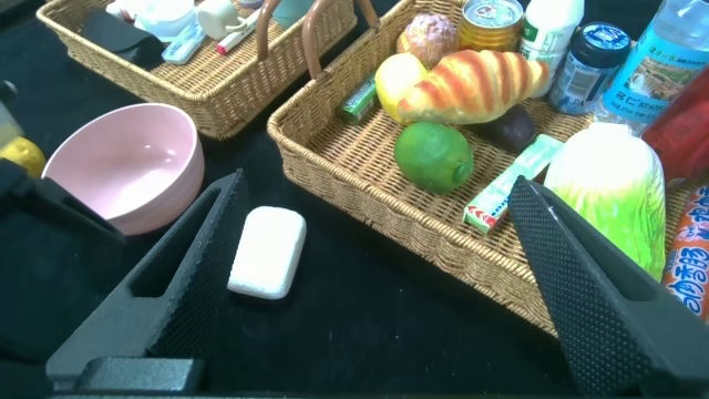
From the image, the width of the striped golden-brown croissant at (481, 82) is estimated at 7 cm.
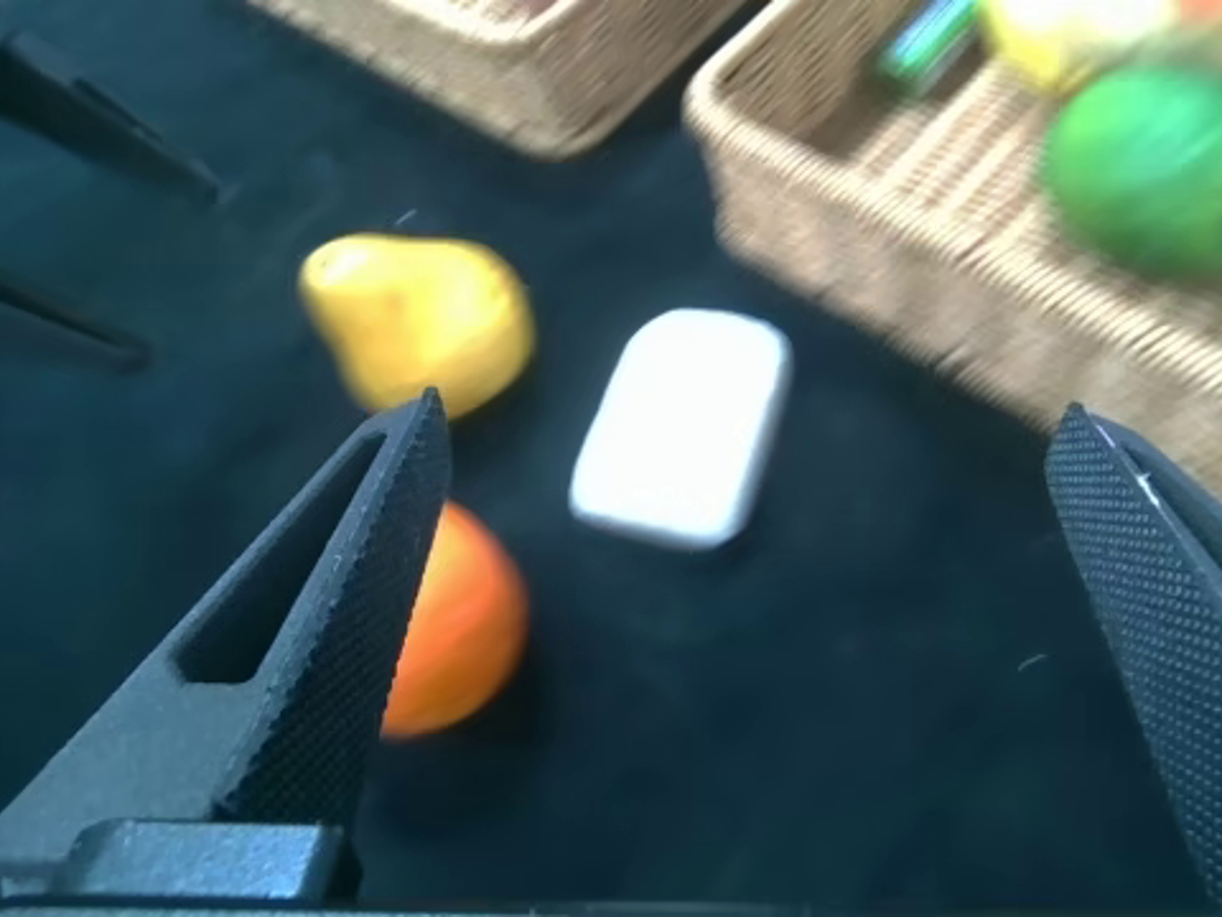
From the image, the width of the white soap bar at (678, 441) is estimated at 6 cm.
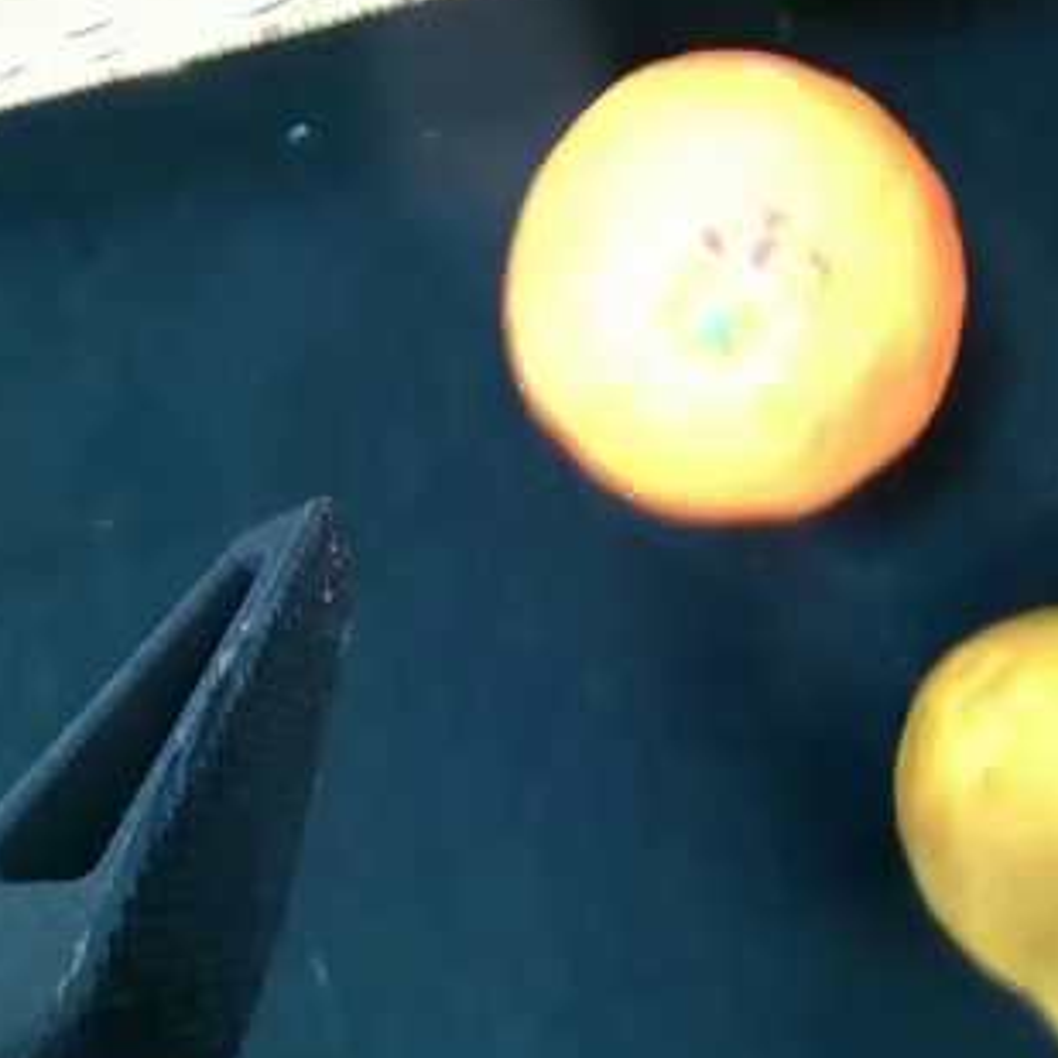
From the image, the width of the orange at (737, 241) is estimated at 7 cm.
